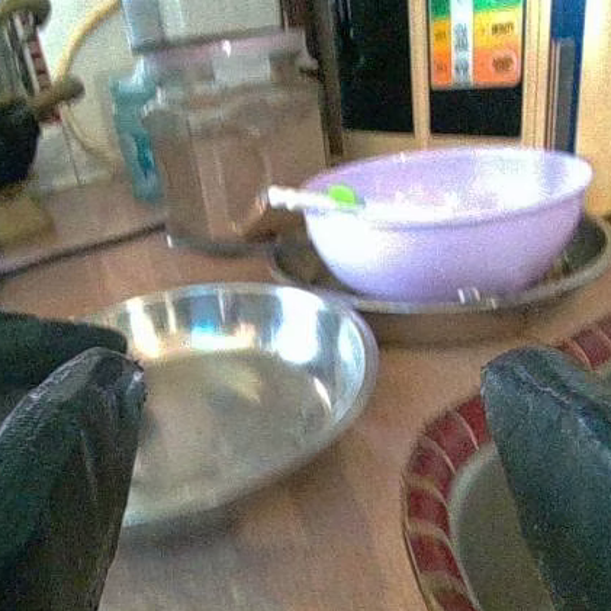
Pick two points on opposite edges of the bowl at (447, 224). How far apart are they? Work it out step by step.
Real span ≈ 12.4 cm
Edges: (306, 224), (576, 224)
Span in the image = 576 − 306 = 270 px
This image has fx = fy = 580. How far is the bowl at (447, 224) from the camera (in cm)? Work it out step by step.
Distance from the camera = focal length × real span / span in the image = 580 × 12.4 / 270 = 26.6 cm
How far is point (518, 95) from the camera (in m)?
0.342
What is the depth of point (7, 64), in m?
0.554
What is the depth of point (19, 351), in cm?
22.3
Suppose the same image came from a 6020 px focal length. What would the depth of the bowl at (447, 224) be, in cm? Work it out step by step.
Distance from the camera = focal length × real span / span in the image = 6020 × 12.4 / 270 = 276.5 cm
